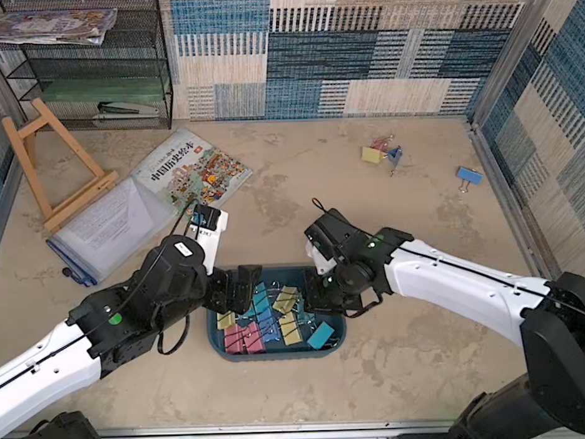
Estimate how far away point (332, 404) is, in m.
0.810
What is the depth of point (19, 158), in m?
0.929
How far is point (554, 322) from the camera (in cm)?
44.8
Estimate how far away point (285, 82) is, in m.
1.177
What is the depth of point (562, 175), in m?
0.967
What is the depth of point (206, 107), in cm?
123.2
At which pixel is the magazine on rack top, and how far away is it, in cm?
(89, 26), 88.4 cm
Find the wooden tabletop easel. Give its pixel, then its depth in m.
(54, 221), 0.992 m
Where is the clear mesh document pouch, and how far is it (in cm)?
(103, 240), 100.5 cm
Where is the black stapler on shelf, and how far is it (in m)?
(106, 107), 1.124 m
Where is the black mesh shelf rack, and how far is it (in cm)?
(121, 81), 110.3 cm
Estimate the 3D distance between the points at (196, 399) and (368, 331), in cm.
33.6
